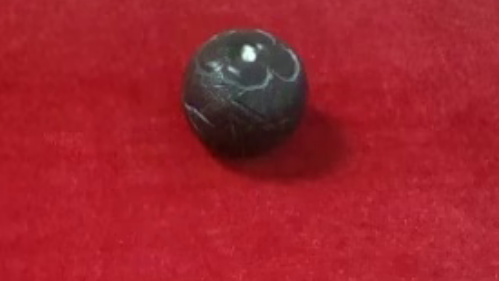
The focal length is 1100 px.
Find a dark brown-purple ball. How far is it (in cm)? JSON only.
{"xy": [245, 89], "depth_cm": 49.5}
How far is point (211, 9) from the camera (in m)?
0.611
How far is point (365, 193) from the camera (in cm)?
52.4
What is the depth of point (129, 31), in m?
0.593
